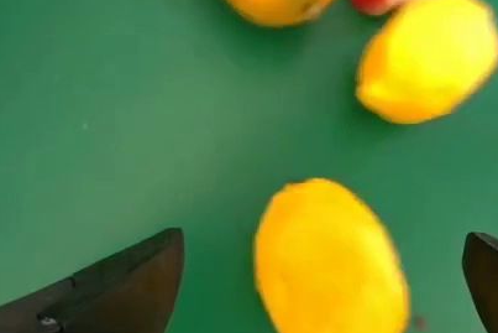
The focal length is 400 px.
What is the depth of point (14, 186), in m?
0.148
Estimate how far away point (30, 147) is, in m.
0.151
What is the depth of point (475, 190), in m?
0.199
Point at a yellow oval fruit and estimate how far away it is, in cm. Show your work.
Location: (331, 287)
Edges: (267, 311), (393, 248)
Size in the image = sqrt((393 - 267)^2 + (311 - 248)^2) = 141 px
Real size: about 4.9 cm
Depth = focal length * real size / size in the image = 400 * 4.9 / 141 = 13.9 cm
